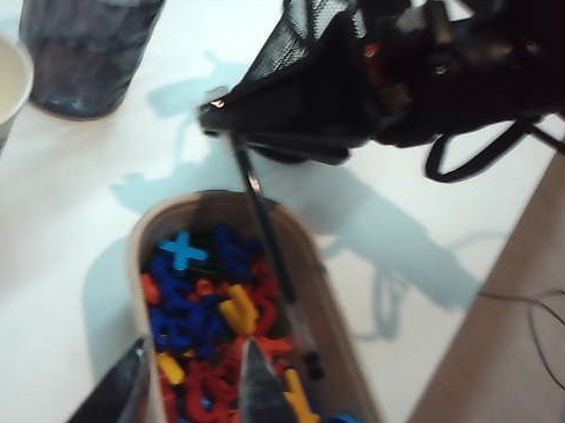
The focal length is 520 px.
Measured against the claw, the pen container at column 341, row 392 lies right.
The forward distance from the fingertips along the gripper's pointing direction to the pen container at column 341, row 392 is 0.11 m.
